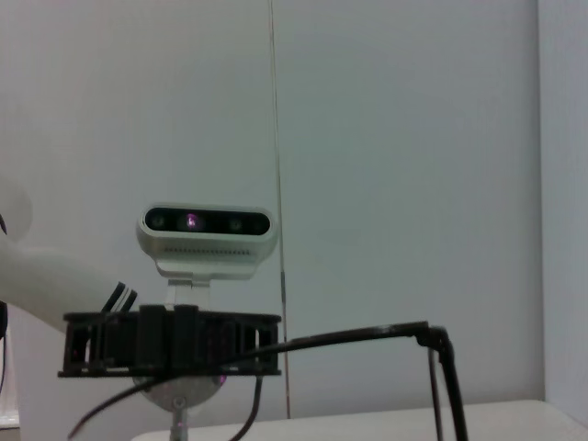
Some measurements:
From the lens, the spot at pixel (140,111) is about 78 cm away.
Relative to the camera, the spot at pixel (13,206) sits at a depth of 77 cm.
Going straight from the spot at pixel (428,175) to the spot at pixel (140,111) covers 43 cm.
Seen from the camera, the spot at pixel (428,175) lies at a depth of 84 cm.
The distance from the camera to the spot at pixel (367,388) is 85 cm.
